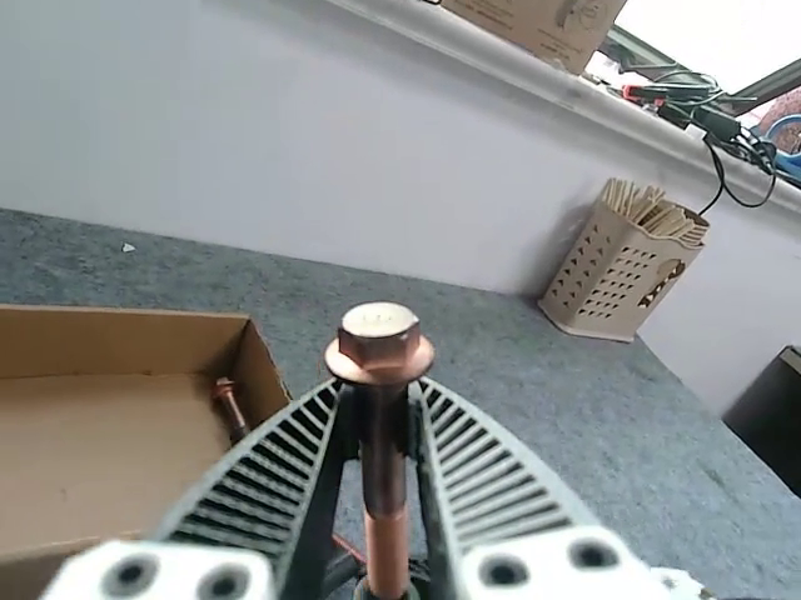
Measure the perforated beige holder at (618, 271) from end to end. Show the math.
Real span ≈ 14.9 cm
Opposite edges: (585, 335), (645, 231)
Span in pixels = sqrt((645 - 585)^2 + (335 - 231)^2) = 120 px
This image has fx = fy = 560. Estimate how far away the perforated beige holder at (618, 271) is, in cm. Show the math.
Distance = focal length * real span / span in pixels = 560 * 14.9 / 120 = 69.5 cm
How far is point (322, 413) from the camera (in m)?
0.114
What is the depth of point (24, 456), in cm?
28.7
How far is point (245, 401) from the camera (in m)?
0.375
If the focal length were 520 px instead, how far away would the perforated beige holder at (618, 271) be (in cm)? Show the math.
Distance = focal length * real span / span in pixels = 520 * 14.9 / 120 = 64.6 cm
